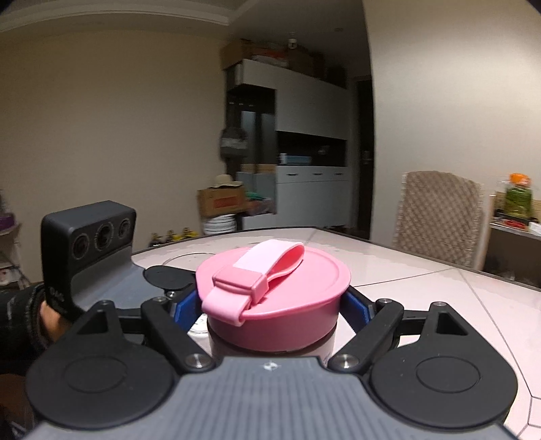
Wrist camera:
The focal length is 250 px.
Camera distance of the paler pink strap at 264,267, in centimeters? About 11.5 cm
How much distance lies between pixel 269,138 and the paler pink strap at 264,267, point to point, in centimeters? About 252.6 cm
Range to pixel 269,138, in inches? About 96.9 in
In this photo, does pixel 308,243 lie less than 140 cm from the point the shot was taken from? Yes
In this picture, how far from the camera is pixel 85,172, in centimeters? About 170.2 cm
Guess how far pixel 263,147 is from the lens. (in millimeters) About 2553 mm
